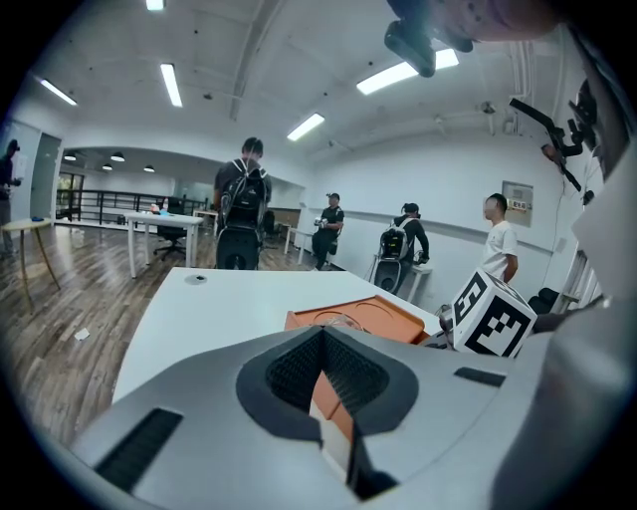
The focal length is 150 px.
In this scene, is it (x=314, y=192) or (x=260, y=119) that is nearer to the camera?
(x=260, y=119)

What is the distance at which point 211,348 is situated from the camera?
0.608 ft

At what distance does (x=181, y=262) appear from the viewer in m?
1.80

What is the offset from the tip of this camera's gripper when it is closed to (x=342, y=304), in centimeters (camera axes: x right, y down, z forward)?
(3.7, 5.1, 18.4)

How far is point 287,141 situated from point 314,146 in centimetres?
80.1

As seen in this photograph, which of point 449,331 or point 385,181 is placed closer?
point 449,331

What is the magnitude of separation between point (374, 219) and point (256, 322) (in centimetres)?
303.0

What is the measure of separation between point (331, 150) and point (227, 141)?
2.75 meters

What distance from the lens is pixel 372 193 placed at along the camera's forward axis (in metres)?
2.90

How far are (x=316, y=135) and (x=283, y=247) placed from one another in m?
3.25

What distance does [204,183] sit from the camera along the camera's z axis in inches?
144.32

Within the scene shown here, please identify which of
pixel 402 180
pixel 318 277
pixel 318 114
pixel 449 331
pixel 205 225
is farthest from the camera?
pixel 205 225

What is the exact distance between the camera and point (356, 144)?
3.06 m

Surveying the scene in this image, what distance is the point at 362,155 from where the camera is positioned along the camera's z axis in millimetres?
3058

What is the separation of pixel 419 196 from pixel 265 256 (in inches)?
129.11

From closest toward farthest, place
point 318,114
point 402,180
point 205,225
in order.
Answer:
1. point 318,114
2. point 402,180
3. point 205,225

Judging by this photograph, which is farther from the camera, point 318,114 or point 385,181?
point 385,181

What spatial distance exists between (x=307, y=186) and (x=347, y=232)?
225.0cm

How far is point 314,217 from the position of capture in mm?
4424

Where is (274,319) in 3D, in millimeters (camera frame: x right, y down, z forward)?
(-103, 147, 309)

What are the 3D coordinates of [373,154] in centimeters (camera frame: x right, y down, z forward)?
(114.7, -212.9, 283.1)

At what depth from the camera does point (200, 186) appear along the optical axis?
3.65 meters

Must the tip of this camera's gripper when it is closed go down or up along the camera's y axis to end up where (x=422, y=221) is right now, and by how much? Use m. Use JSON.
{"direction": "up", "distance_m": 0.570}

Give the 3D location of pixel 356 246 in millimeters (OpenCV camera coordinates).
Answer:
(791, -141, 3251)

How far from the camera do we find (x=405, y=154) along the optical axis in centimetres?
229.3

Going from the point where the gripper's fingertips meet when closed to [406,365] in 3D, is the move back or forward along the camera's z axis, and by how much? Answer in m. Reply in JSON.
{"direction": "back", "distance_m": 0.057}

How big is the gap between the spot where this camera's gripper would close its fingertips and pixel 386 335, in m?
0.17
